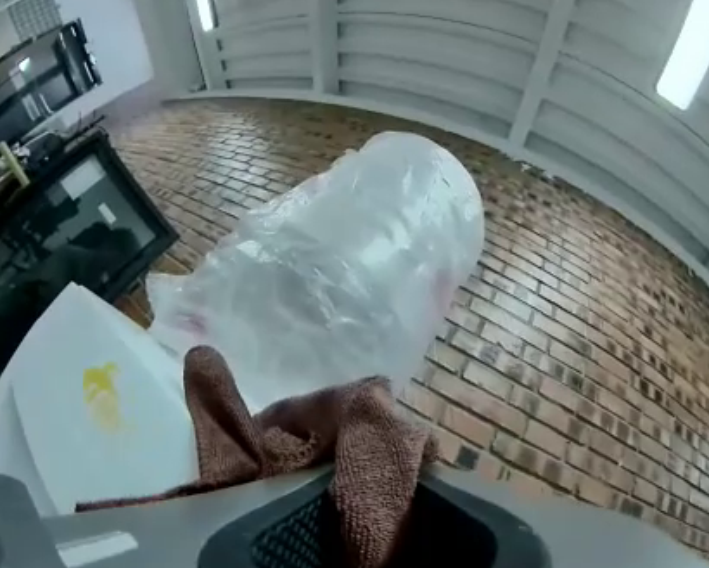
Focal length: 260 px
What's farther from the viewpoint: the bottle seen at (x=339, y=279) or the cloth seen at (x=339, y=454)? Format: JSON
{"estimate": "bottle"}
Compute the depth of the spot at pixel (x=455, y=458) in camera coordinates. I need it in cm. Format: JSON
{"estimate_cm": 41.6}
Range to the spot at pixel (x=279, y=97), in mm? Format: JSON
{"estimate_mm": 1880}
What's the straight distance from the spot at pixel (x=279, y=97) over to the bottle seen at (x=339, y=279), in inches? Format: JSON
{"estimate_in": 90.4}
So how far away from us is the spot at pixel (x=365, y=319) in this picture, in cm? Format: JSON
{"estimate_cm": 21.2}
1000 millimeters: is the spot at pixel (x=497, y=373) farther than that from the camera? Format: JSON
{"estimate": false}
